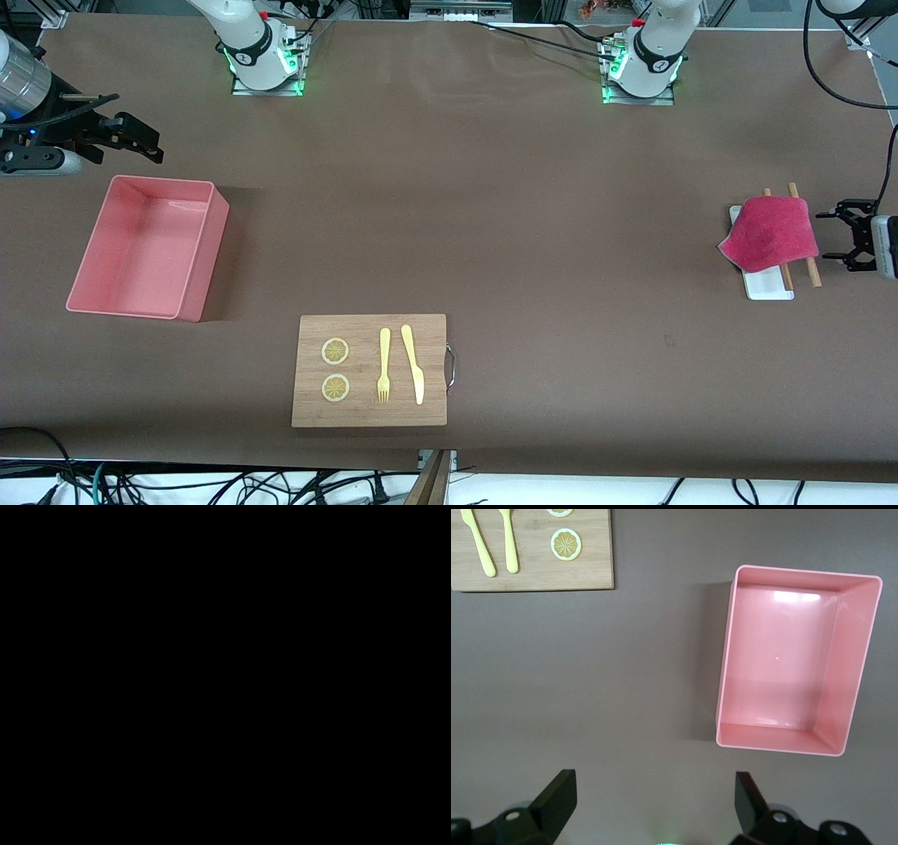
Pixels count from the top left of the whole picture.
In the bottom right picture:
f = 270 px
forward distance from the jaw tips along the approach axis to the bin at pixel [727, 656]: 12.8in.
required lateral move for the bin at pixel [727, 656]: Right.
